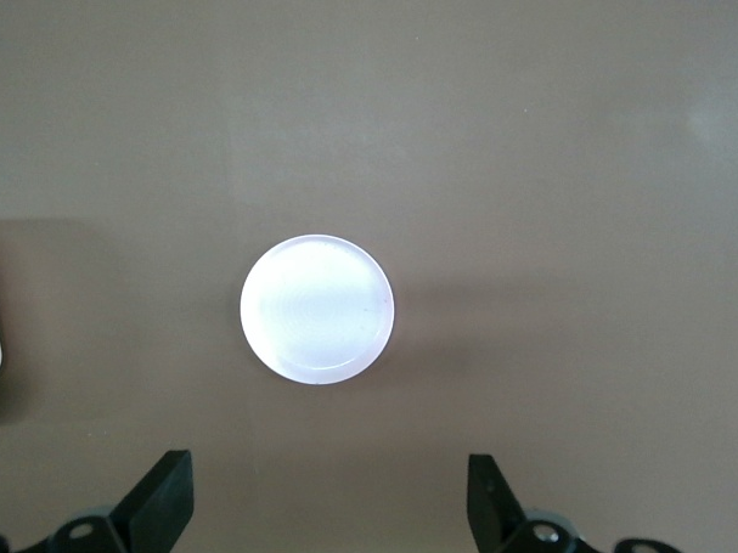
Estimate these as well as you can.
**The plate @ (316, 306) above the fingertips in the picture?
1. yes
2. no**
1.

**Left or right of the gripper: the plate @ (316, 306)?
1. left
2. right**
1.

